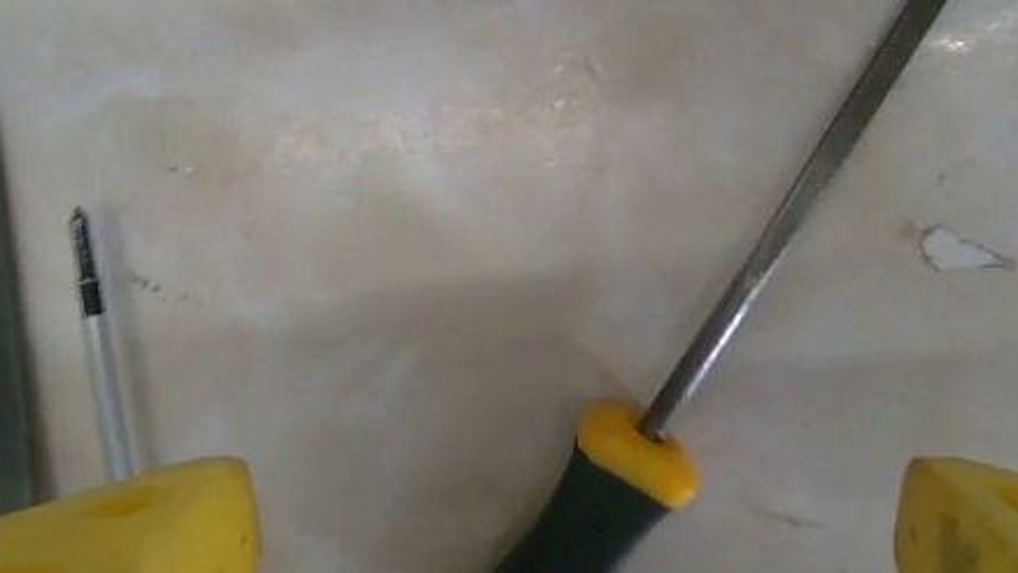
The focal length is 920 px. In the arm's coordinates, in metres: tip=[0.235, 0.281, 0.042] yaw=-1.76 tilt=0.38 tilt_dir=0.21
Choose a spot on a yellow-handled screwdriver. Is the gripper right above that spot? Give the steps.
Yellow-handled screwdriver: at (865, 92)
Spot straight below the gripper: (614, 393)
Offset right in the image ≈ 0.032 m
Offset up in the image ≈ 0.042 m
Image right, in the arm's axes = (cos(yaw), sin(yaw)) = (cos(-1.76), sin(-1.76)) = (-0.188, -0.982)
Image up, in the arm's axes = (-sin(yaw), cos(yaw)) = (0.982, -0.188)
Move = offset right · image right + offset up · image up = 0.032 · (-0.188, -0.982) + 0.042 · (0.982, -0.188) = (0.035, -0.039) m
Target = tip + move = (0.235, 0.281) + (0.035, -0.039) = (0.270, 0.242) m
Length of the move = √(0.035² + (-0.039)²) = 0.052 m
Lined up (within 0.02 m)? 0.052 ≥ 0.02, so no
